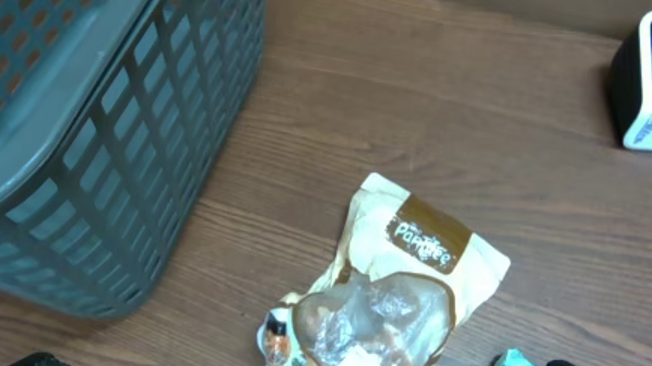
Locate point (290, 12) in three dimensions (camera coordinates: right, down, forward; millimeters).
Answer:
(-46, -217, 633)

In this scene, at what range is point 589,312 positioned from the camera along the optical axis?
1.442 feet

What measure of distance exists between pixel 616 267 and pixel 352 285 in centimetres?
25.5

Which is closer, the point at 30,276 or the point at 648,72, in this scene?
the point at 30,276

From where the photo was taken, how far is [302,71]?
1.904ft

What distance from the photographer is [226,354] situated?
408 mm

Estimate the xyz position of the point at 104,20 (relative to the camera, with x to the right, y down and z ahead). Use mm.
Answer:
(-111, -81, 242)

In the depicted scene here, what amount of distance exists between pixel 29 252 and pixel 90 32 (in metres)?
0.117

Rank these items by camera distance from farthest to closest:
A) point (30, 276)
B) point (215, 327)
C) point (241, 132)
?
point (241, 132) > point (215, 327) > point (30, 276)

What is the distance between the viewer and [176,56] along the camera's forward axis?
31.2cm

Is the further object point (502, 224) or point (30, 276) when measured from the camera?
point (502, 224)

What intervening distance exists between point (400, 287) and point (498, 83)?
29.4 cm

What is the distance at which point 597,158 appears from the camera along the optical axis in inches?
20.77

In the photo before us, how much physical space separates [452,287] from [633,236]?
19.9 centimetres

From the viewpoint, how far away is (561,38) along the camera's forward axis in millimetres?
621

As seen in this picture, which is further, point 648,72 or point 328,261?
point 648,72

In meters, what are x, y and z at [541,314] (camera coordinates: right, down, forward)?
(0.191, 0.118, 0.437)

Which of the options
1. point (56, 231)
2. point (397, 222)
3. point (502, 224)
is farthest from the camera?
point (502, 224)

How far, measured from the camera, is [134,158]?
0.292m

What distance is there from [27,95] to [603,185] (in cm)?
61.7

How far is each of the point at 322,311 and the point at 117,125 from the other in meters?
0.214

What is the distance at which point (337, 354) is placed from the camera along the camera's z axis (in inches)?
14.74

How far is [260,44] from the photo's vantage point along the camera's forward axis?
0.506 metres
